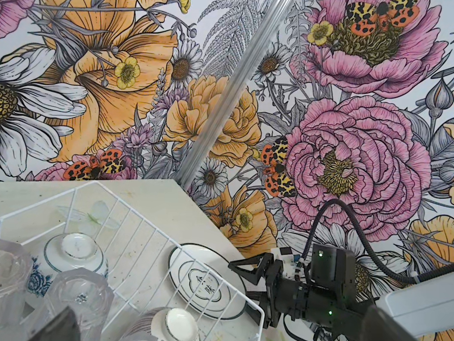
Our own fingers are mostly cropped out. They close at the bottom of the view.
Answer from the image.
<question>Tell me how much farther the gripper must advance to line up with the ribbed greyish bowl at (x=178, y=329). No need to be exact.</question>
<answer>~7 inches.</answer>
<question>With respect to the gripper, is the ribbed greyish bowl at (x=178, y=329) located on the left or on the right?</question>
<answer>Left.</answer>
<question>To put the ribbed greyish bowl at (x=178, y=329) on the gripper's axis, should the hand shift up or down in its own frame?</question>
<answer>Down.</answer>
